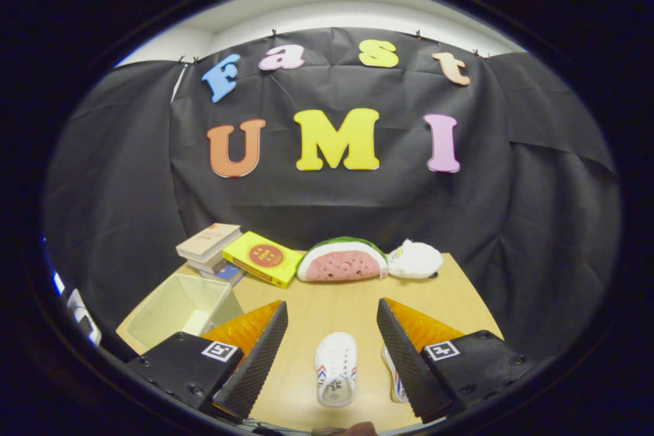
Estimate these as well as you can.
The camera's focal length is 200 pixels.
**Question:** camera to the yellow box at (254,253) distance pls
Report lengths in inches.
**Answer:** The yellow box at (254,253) sits about 24.8 in away.

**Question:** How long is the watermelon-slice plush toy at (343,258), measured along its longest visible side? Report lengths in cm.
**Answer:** It comes to about 27.8 cm.

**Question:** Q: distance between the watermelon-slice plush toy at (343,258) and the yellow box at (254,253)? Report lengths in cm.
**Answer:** approx 30.6 cm

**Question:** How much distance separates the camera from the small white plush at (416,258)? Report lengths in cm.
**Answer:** I'd estimate 58.3 cm.

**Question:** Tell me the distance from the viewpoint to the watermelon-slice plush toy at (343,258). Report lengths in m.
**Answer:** The camera is 0.603 m from the watermelon-slice plush toy at (343,258).

